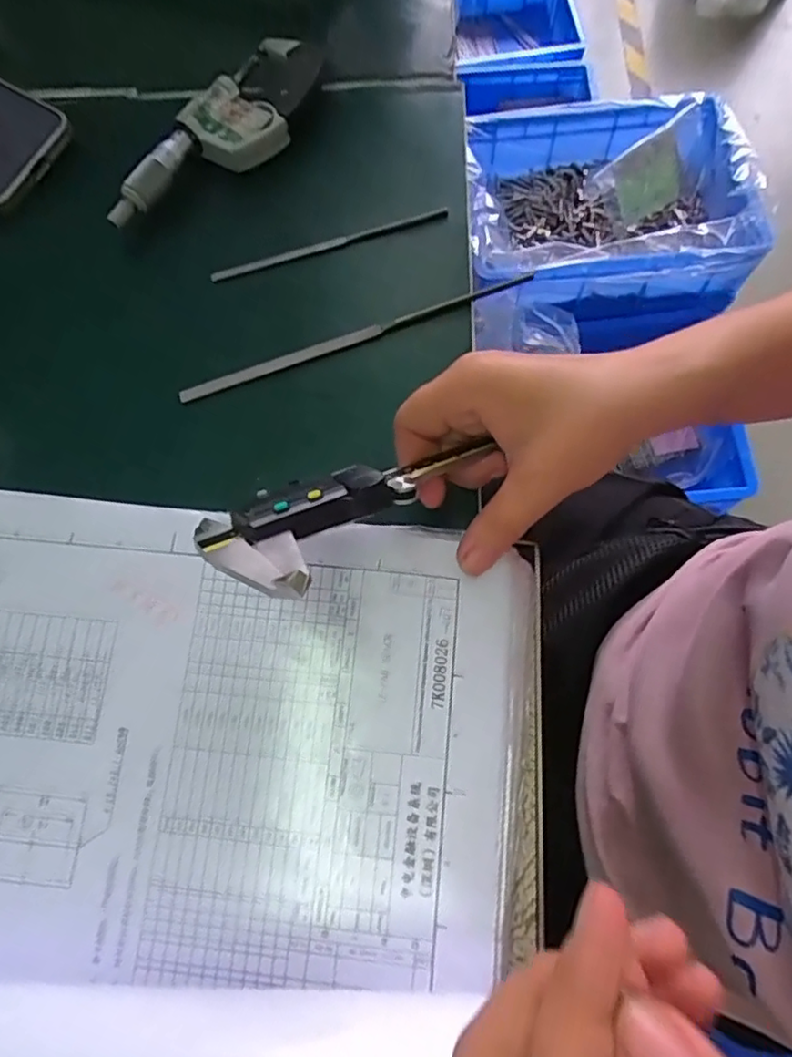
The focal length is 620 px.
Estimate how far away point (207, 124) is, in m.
0.354
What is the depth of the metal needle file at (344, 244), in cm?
35.1
